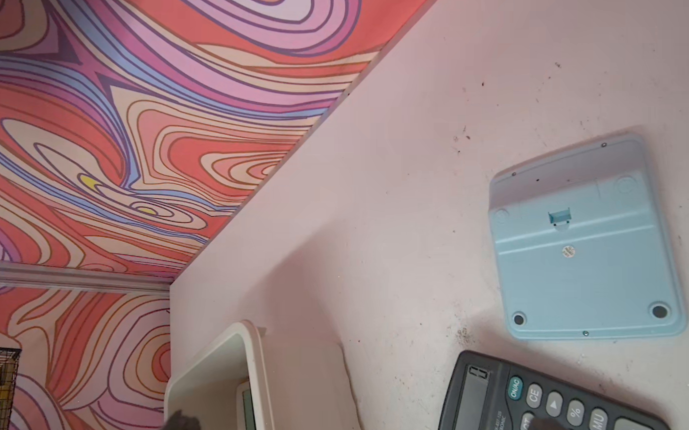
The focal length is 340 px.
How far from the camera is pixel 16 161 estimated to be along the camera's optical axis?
1.855 ft

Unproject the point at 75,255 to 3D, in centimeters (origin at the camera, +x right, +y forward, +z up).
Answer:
(-58.1, 77.1, -8.7)

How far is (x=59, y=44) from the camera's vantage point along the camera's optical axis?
45.0cm

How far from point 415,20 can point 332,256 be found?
32.2 centimetres

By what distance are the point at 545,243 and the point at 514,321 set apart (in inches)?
2.70

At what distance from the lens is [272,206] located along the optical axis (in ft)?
2.045

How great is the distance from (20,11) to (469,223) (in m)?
0.538

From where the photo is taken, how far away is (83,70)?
48.0 centimetres

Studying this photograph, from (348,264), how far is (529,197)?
0.814 ft

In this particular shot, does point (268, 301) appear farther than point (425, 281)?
Yes

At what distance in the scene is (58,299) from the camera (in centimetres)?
76.9

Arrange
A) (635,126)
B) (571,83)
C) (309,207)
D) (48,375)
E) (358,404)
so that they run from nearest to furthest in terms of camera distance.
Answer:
(635,126) < (571,83) < (358,404) < (309,207) < (48,375)

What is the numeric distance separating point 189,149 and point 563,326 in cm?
59.5

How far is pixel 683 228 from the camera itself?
0.225m

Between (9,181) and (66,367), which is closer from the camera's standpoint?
(9,181)

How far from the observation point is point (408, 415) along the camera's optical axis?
0.344 metres

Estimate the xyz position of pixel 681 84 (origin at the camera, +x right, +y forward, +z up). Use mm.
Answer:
(258, 247, 92)

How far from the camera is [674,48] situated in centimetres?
25.5

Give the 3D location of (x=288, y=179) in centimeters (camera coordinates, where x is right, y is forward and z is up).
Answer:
(-9.7, 60.4, 5.5)

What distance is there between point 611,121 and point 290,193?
1.471ft

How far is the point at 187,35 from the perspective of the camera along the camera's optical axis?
18.48 inches

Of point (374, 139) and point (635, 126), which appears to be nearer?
point (635, 126)

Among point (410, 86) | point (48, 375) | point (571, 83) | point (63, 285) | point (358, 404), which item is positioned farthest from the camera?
point (63, 285)
